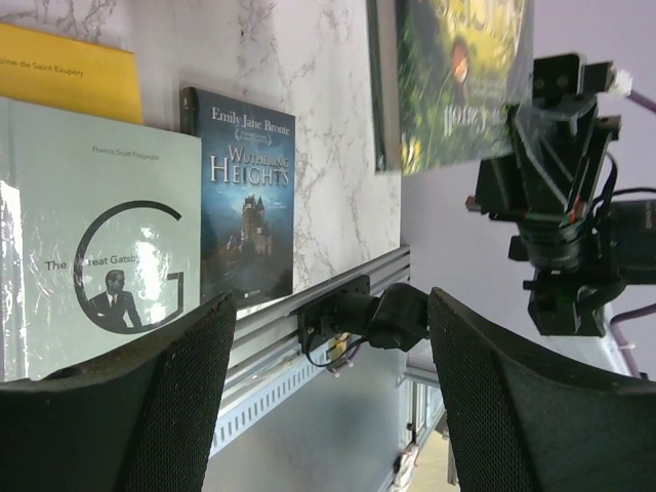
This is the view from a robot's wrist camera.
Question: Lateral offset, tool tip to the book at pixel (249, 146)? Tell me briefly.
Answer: Maybe 8.6 centimeters to the left.

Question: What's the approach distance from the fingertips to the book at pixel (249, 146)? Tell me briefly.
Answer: Something like 26.6 centimeters.

